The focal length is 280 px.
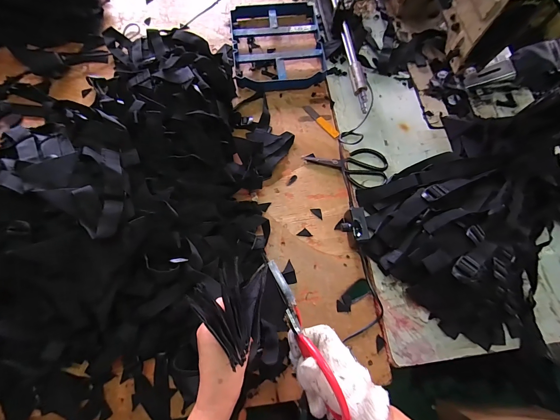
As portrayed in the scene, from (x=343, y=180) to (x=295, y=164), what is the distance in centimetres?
10.9

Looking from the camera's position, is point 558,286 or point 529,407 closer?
point 558,286

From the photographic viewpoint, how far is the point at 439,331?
521mm

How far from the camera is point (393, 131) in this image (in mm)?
655

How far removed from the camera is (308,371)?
0.996ft

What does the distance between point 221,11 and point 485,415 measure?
4.862 feet

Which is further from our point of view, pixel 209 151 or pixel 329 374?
pixel 209 151

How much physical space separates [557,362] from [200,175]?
4.952 ft

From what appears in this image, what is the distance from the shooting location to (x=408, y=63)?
0.710 m

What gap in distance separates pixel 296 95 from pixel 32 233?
57.6 cm

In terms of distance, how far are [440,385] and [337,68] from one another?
1262 mm

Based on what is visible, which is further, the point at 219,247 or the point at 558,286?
the point at 558,286

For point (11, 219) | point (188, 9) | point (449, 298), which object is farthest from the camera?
point (188, 9)

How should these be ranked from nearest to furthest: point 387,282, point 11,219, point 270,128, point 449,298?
point 11,219 → point 449,298 → point 387,282 → point 270,128

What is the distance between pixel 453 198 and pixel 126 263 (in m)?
0.576

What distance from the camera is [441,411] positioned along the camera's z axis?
3.578ft

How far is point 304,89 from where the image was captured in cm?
68.6

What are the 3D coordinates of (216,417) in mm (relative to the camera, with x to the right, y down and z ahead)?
(-67, 218, 298)

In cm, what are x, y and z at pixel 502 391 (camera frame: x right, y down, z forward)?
(87.3, 71.4, 111.6)

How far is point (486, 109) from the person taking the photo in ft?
2.174

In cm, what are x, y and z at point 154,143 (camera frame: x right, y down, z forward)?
(-21.6, -11.5, 48.6)

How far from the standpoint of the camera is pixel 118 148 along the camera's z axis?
0.472m

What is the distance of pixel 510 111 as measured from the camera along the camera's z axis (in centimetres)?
66.4
